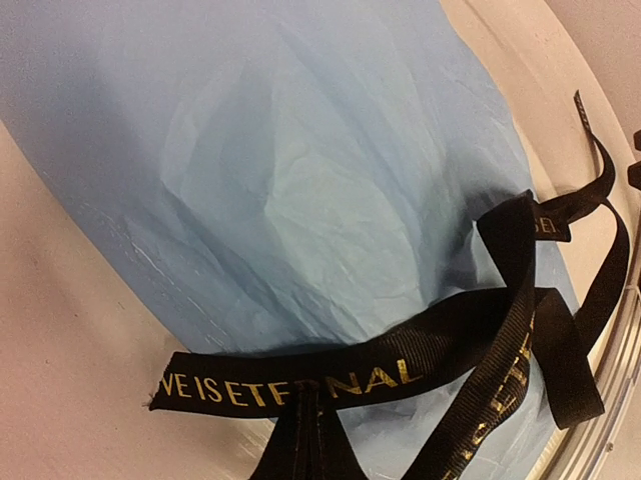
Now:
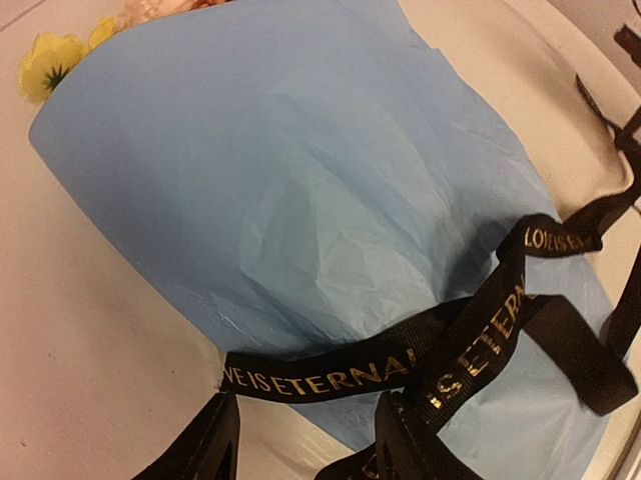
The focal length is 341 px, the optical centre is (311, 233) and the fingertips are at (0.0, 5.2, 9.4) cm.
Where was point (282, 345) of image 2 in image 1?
[209, 294]
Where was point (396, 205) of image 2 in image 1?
[381, 130]
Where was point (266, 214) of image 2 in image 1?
[209, 106]
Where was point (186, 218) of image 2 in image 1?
[101, 99]
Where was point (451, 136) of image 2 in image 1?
[440, 80]
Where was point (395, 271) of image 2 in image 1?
[370, 211]
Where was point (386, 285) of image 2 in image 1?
[357, 227]
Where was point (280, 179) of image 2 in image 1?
[236, 60]
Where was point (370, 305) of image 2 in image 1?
[333, 252]
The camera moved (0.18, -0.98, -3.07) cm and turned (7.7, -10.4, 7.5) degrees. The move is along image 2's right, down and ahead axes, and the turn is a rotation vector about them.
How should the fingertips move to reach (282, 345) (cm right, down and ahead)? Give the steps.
Match in image 1: (209, 294)
Lens distortion: small
Without the rotation = (209, 294) rotated by (-7.7, 10.4, -7.5) degrees = (283, 349)
Shift in y = 349 - 345 = 4 px, too small to triangulate
Depth by eye ≈ 12.2 cm
Right of the camera ≈ -1.1 cm
Down from the camera ≈ 4.2 cm
From the fingertips = (right, down, depth) - fingertips = (-1.1, 4.2, 12.2) - (0.0, 5.2, 9.4) = (-1.1, -1.0, 2.8) cm
Would the fingertips close on that exact spot? no
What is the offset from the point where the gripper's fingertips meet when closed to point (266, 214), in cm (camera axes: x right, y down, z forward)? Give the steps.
Match in image 1: (209, 106)
Lens distortion: too large to triangulate
Depth by eye ≈ 10.4 cm
Right of the camera = (x - centre x) * depth / focal length = (266 - 311) * 10.4 / 341 = -1.4 cm
Down from the camera = (y - centre y) * depth / focal length = (214 - 233) * 10.4 / 341 = -0.6 cm
From the fingertips = (right, down, depth) - fingertips = (-1.4, -0.6, 10.4) - (0.0, 5.2, 9.4) = (-1.4, -5.8, 1.0) cm
Would the fingertips close on that exact spot? no
